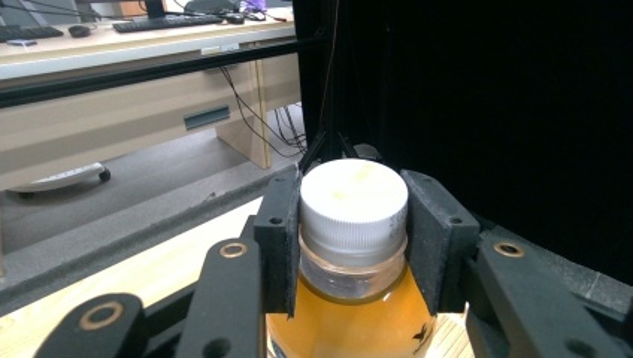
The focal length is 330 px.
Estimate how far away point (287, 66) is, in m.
1.626
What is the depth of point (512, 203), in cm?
124.2
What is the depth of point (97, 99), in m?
1.173
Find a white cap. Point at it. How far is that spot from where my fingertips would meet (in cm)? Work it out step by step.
Where the fingertips would meet: pixel (344, 200), depth ≈ 11.4 cm
White cap: pixel (348, 237), depth ≈ 7.5 cm
Forward = object depth − fingertip depth = 7.5 − 11.4 = -3.9 cm
Right of the fingertips ≈ -0.2 cm
Down from the fingertips ≈ 0.6 cm
Distance = √(forward² + right² + down²) = √((-3.9)² + (-0.2)² + 0.6²) = 4.0 cm
